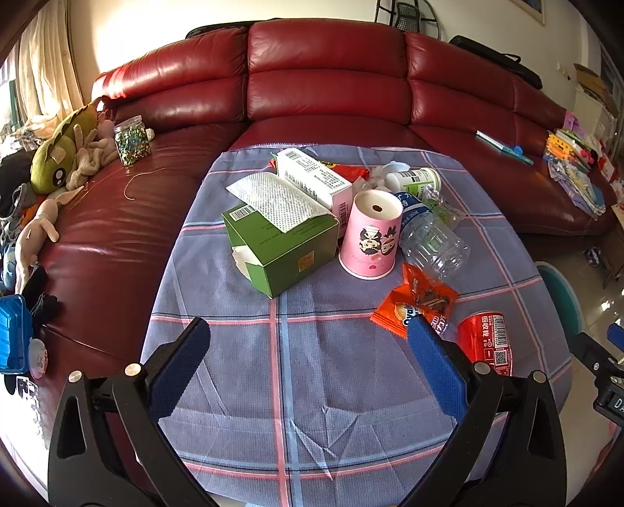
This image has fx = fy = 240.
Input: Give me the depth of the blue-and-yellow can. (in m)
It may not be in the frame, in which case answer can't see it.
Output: can't see it
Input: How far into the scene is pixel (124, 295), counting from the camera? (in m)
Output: Approximately 0.282 metres.
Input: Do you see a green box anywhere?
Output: Yes.
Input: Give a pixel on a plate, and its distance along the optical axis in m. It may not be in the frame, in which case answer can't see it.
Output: can't see it
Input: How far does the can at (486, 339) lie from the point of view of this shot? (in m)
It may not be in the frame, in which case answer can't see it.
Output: Approximately 0.170 metres.
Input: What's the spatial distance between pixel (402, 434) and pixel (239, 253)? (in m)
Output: Approximately 0.269 metres.
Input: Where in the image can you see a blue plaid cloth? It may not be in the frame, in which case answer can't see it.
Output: (320, 371)
